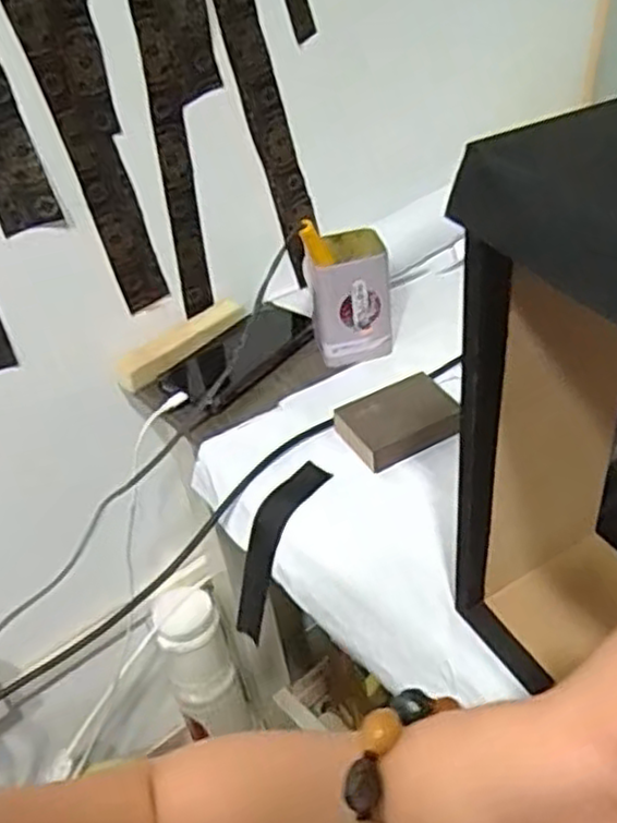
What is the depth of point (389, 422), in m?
0.666
